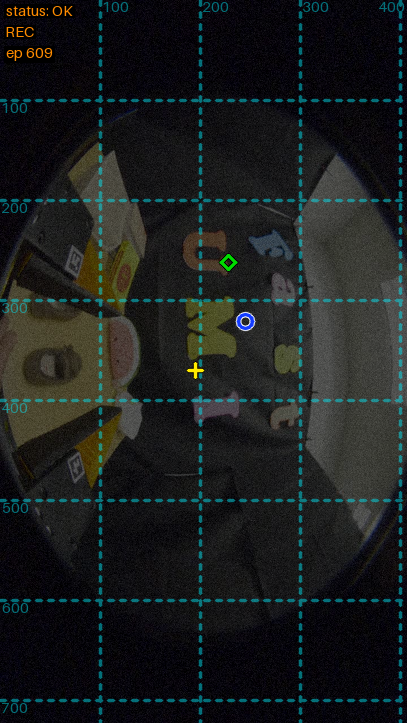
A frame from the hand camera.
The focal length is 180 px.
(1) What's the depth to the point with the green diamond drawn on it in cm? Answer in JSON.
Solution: {"value_cm": 103.3}
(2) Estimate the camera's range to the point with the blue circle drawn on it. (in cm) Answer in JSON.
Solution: {"value_cm": 105.3}
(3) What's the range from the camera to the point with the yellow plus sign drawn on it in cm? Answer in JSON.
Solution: {"value_cm": 103.0}
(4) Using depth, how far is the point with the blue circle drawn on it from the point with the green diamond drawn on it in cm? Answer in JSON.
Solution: {"value_cm": 41.1}
